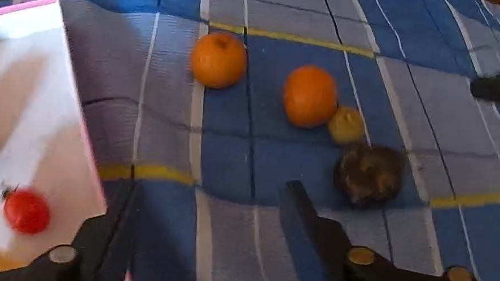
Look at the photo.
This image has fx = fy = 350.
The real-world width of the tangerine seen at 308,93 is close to 0.04 m.
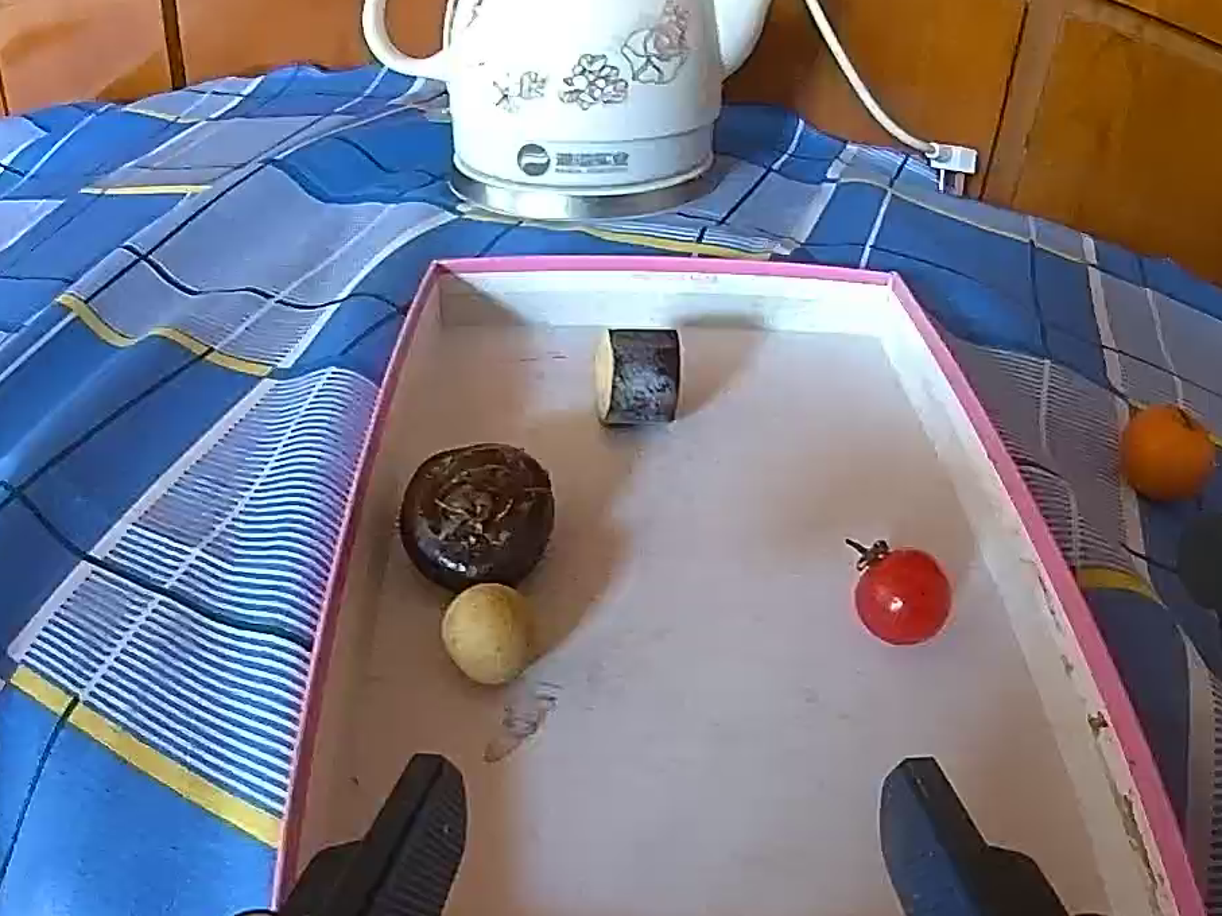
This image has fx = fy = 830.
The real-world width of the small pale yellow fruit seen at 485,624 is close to 0.02 m.
